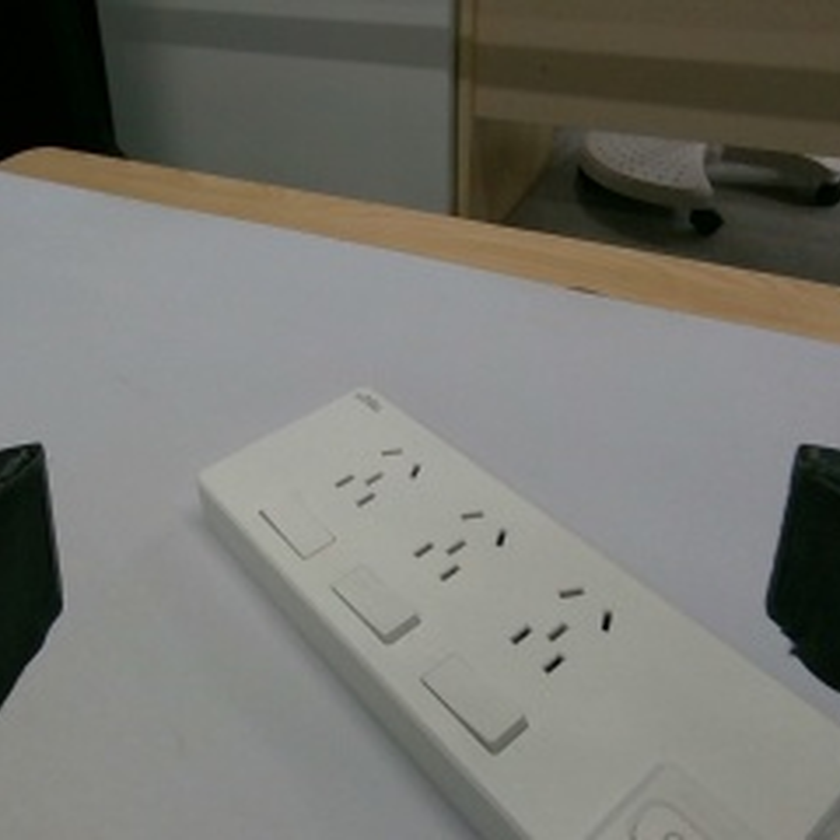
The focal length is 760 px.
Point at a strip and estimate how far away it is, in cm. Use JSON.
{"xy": [477, 614], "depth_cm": 23.5}
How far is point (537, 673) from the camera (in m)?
0.22
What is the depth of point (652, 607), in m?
0.23
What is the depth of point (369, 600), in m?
0.24
